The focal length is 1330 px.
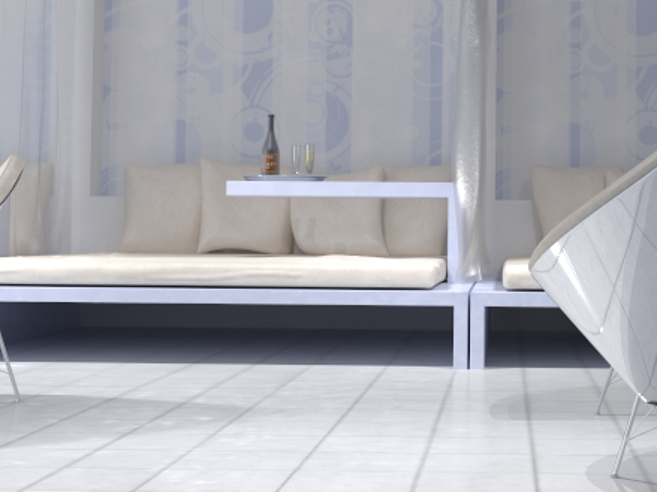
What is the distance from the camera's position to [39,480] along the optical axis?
2.94m

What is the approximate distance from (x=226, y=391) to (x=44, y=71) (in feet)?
9.78

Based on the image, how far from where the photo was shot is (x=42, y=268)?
5.37 m

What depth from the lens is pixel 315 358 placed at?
560 cm

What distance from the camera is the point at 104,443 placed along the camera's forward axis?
343cm

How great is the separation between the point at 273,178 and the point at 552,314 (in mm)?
1861

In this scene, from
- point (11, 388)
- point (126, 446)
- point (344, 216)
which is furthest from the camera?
point (344, 216)

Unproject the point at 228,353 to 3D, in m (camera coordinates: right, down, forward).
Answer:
(-0.42, 0.46, 5.80)

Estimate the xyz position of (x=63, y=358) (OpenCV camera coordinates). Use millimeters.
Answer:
(-1070, 453, 5619)

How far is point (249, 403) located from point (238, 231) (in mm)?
2968

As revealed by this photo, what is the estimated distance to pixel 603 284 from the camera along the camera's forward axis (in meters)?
2.41

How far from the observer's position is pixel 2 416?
3922mm

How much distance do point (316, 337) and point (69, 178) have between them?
5.53ft

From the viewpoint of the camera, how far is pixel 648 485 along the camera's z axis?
2801 millimetres

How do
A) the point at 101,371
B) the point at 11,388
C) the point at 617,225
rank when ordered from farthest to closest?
the point at 101,371 → the point at 11,388 → the point at 617,225

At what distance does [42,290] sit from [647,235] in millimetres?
3485

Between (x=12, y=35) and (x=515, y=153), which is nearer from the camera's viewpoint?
(x=12, y=35)

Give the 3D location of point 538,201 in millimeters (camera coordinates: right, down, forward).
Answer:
(1113, -237, 6998)

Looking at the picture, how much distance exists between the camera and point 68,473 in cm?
302

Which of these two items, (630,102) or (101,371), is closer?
(101,371)

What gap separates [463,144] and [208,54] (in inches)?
105

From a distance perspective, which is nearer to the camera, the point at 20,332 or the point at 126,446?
the point at 126,446

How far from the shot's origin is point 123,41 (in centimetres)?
758
